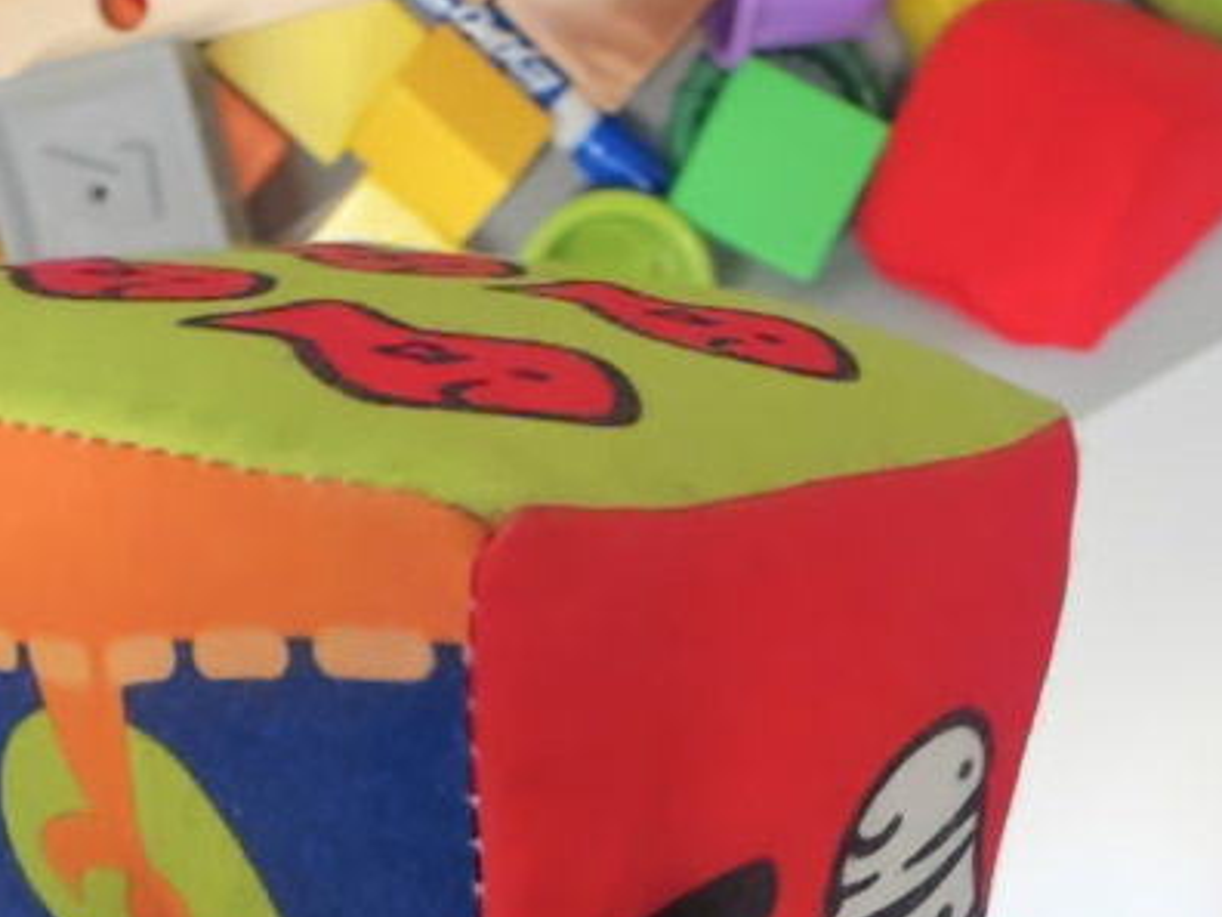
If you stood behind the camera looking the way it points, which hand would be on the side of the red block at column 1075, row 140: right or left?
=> right
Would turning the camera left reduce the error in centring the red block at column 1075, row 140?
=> no
